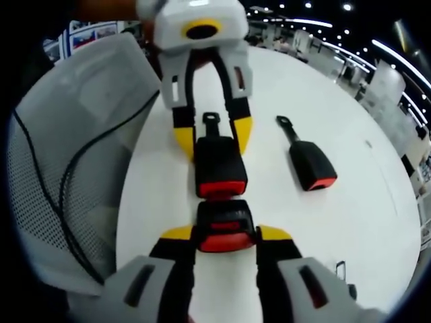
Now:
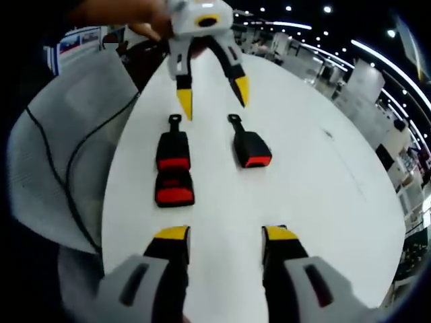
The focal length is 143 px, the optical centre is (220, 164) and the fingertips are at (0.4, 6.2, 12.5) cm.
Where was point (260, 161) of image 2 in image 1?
[325, 183]
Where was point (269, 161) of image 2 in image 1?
[332, 183]
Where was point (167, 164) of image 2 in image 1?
[212, 189]
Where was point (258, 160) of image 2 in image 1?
[323, 182]
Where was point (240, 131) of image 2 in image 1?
[296, 140]
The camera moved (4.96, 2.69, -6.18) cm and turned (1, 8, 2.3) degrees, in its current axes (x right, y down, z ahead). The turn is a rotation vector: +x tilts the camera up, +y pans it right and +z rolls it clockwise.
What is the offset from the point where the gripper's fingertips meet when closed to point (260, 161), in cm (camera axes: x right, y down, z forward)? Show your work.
Match in image 1: (325, 183)
Lens distortion: too large to triangulate
Depth ≈ 23.2 cm
Right of the camera ≈ 6.8 cm
Down from the camera ≈ -0.5 cm
Offset = (right, down, depth) − fingertips = (6.8, -0.5, 23.2) − (0.4, 6.2, 12.5) = (6.4, -6.7, 10.7) cm
Would closing now pinch that exact spot? no
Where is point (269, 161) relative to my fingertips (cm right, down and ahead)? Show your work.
Match in image 1: (332, 183)
Lens distortion: too large to triangulate
Depth ≈ 23.8 cm
Right of the camera ≈ 8.5 cm
Down from the camera ≈ -0.5 cm
Offset = (right, down, depth) − fingertips = (8.5, -0.5, 23.8) − (0.4, 6.2, 12.5) = (8.1, -6.7, 11.3) cm
Would closing now pinch that exact spot? no
